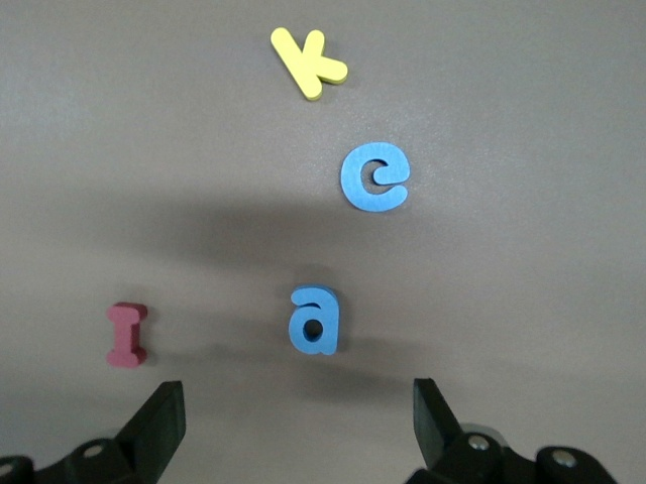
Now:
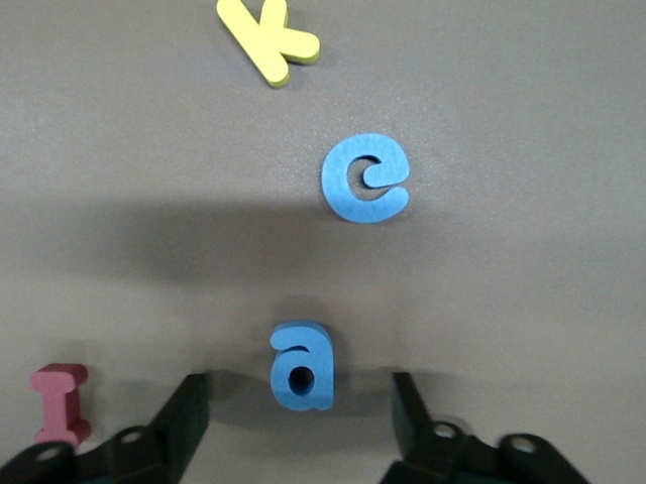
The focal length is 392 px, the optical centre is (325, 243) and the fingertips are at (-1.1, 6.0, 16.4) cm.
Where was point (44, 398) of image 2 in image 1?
[116, 327]
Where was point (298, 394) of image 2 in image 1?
[309, 341]
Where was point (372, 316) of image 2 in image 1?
[372, 285]
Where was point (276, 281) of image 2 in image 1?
[298, 252]
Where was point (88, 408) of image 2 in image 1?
[145, 340]
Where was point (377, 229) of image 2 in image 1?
[381, 217]
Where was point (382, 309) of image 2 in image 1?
[380, 281]
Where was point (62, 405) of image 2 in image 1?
[129, 333]
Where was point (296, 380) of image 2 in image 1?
[308, 329]
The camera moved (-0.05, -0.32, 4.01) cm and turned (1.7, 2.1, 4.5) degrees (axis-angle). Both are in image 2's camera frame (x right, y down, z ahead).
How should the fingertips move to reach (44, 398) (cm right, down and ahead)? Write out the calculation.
Match in image 1: (116, 327)
Lens distortion: small
Corrected for the turn = (116, 327) rotated by (-1.7, -2.1, -4.5) degrees = (103, 358)
Disparity in x = 103 - 44 = 59 px
Pixels from centre = 103 - 325 = -222 px
Depth = (focal length * move right - pixels from centre * move ahead) / disparity = (392 * (-0.05) - (-222) * 4.01) / 59 = (-19.6 - (-890.22)) / 59 = 870.62 / 59 = 14.8 cm
Right of the camera = (x - centre x) * depth / focal length = (44 - 325) * 14.8 / 392 = -10.6 cm
Down from the camera = (y - centre y) * depth / focal length = (398 - 243) * 14.8 / 392 = 5.9 cm
From the fingertips = (right, down, depth) - fingertips = (-10.6, 5.9, 14.8) - (-1.1, 6.0, 16.4) = (-9.5, -0.1, -1.6) cm
Would closing now pinch that exact spot? no
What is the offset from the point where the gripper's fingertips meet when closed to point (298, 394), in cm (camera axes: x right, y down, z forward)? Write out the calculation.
Match in image 1: (309, 341)
Lens distortion: small
Corrected for the turn = (309, 341) rotated by (-1.7, -2.1, -4.5) degrees = (303, 355)
Disparity in y = 355 - 394 = -39 px
Pixels from centre = 355 - 243 = 112 px
Depth = (focal length * move down - pixels from centre * move ahead) / disparity = (392 * (-0.32) - 112 * 4.01) / (-39) = (-125.44 - 449.12) / (-39) = -574.56 / (-39) = 14.7 cm
Right of the camera = (x - centre x) * depth / focal length = (298 - 325) * 14.7 / 392 = -1.0 cm
Down from the camera = (y - centre y) * depth / focal length = (394 - 243) * 14.7 / 392 = 5.7 cm
From the fingertips = (right, down, depth) - fingertips = (-1.0, 5.7, 14.7) - (-1.1, 6.0, 16.4) = (0.1, -0.3, -1.7) cm
Would closing now pinch that exact spot? yes
